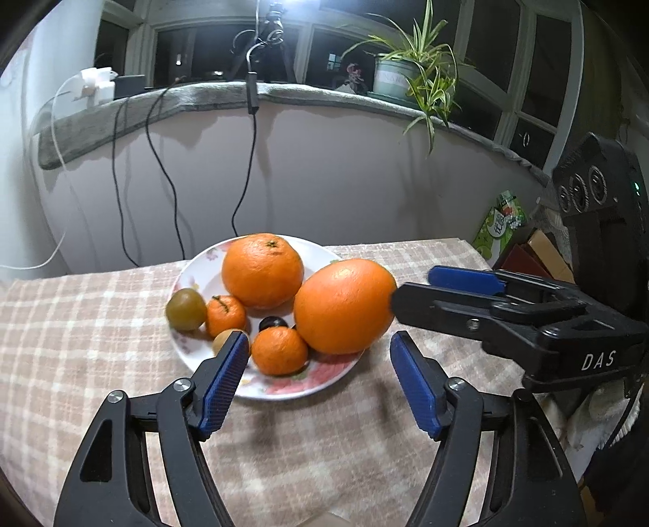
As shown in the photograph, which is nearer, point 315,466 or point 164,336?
point 315,466

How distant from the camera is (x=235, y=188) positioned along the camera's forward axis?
401mm

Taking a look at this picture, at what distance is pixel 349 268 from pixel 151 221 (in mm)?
403

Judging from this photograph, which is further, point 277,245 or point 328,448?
point 277,245

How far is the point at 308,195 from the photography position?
457 millimetres

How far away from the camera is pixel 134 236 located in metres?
0.382

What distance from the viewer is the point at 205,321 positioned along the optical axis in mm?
179

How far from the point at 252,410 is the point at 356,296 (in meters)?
0.116

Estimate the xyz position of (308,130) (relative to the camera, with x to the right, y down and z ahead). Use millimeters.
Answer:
(-18, -232, 370)

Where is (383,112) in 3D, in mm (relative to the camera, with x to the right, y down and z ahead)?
(115, -283, 374)

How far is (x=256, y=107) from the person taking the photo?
283mm

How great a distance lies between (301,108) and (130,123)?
0.909 feet

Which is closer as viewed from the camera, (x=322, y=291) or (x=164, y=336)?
(x=322, y=291)

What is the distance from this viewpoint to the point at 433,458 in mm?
140

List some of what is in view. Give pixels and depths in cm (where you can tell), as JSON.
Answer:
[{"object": "greenish fruit", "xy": [185, 309], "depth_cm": 16.0}, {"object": "plate", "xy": [284, 389], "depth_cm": 15.1}, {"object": "checked cloth", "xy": [81, 337]}, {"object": "big orange", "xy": [345, 306], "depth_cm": 15.0}]

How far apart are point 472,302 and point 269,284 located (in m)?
0.151

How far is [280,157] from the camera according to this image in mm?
390

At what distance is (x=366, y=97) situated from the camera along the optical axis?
14.01 inches
